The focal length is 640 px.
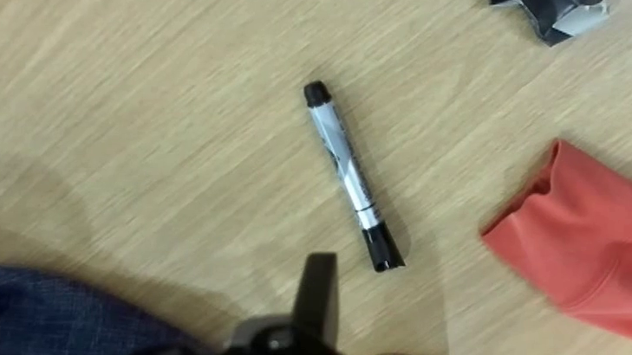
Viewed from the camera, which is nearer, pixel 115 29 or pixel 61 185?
pixel 115 29

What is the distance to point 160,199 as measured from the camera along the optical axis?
42.0cm

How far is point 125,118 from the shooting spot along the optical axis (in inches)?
15.94

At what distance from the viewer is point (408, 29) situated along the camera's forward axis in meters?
0.39

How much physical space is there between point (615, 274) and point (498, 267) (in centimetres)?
7.8

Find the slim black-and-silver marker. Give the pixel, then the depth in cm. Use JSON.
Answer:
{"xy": [347, 167], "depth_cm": 39.8}

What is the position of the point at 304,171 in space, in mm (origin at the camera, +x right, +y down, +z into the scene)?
(-6, -3, 413)

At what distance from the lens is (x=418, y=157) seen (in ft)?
1.34

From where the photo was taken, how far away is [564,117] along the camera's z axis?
39.9 centimetres

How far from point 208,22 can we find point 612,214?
0.915 feet

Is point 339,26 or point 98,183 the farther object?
point 98,183

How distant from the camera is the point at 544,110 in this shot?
398mm

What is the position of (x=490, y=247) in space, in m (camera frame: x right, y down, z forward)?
(0.119, 0.047, 0.421)

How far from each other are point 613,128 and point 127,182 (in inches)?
12.39

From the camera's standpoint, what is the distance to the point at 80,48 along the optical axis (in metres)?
0.39

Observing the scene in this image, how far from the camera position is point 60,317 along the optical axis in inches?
16.47

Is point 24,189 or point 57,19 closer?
point 57,19

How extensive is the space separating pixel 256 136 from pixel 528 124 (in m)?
0.17
